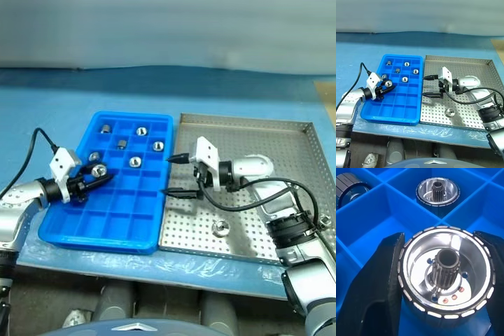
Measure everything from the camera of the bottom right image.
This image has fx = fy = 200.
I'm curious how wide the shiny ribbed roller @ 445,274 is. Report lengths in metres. 0.036
